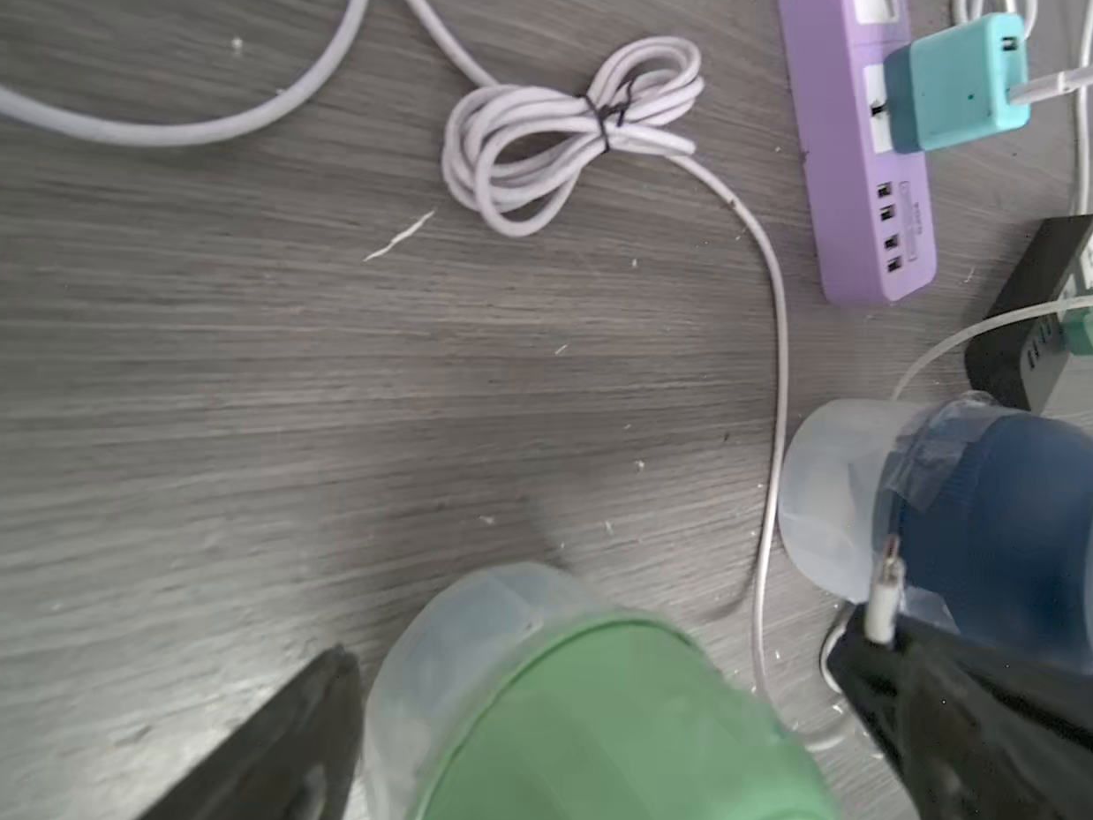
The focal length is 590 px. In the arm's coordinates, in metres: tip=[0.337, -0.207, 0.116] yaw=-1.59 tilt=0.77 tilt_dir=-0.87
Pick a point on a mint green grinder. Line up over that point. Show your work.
Mint green grinder: pixel (623, 767)
Where the gripper would land: (419, 537)
Offset right in the image ≈ 0.005 m
Offset up in the image ≈ -0.017 m
Image right, in the arm's axes = (cos(yaw), sin(yaw)) = (cos(-1.59), sin(-1.59)) = (-0.019, -1.000)
Image up, in the arm's axes = (-sin(yaw), cos(yaw)) = (1.000, -0.019)
Move = offset right × image right + offset up × image up = 0.005 × (-0.019, -1.000) + (-0.017) × (1.000, -0.019) = (-0.017, -0.005) m
Goal = tip + move = (0.337, -0.207) + (-0.017, -0.005) = (0.320, -0.212) m
Distance to move = √((-0.017)² + (-0.005)²) = 0.018 m
Lined up to begin with (within 0.02 m)? 0.018 < 0.02, so yes
